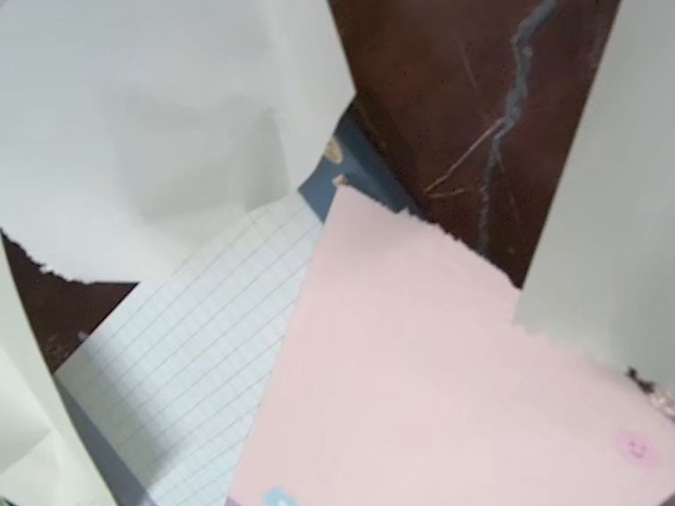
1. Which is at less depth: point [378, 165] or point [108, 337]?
point [378, 165]
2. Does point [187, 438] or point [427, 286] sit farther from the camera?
point [187, 438]
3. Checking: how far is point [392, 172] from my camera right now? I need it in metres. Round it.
0.15 meters
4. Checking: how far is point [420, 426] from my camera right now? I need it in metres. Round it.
0.15 meters
